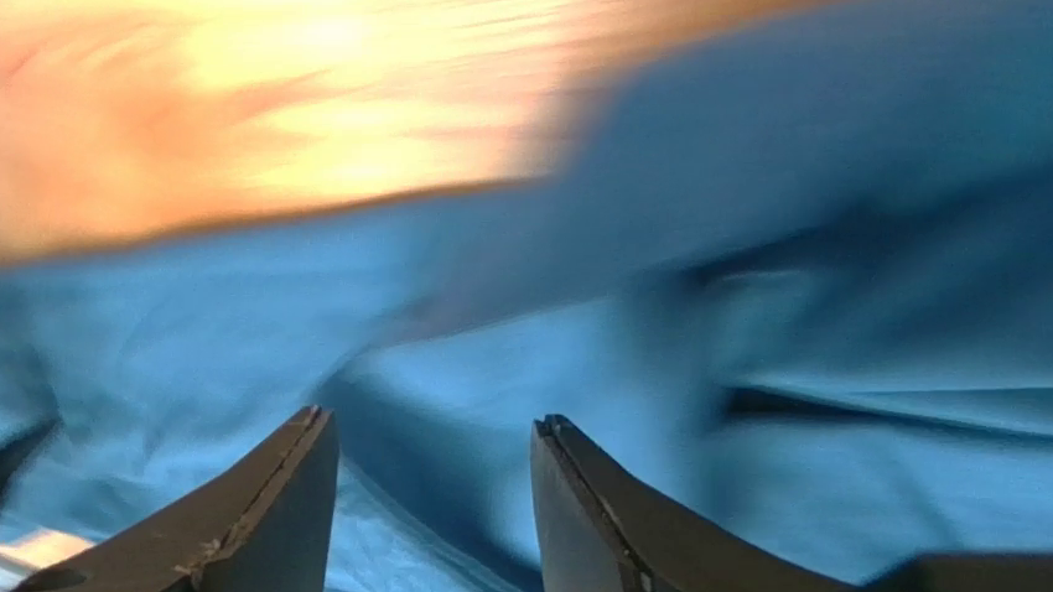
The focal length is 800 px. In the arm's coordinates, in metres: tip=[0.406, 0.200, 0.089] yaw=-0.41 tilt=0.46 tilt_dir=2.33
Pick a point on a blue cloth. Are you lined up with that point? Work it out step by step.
Blue cloth: at (950, 222)
Where the gripper would land: (551, 224)
Error right in the picture ≈ 0.082 m
Error up in the picture ≈ 0.022 m
Picture right, in the arm's axes = (cos(yaw), sin(yaw)) = (cos(-0.41), sin(-0.41)) = (0.917, -0.399)
Picture up, in the arm's axes = (-sin(yaw), cos(yaw)) = (0.399, 0.917)
Move = error right * picture right + error up * picture up = 0.082 * (0.917, -0.399) + 0.022 * (0.399, 0.917) = (0.084, -0.013) m
Target = tip + move = (0.406, 0.200) + (0.084, -0.013) = (0.490, 0.187) m
Length of the move = sqrt(0.084^2 + (-0.013)^2) = 0.085 m
Lined up (within 0.02 m)? 0.085 >= 0.02, so no
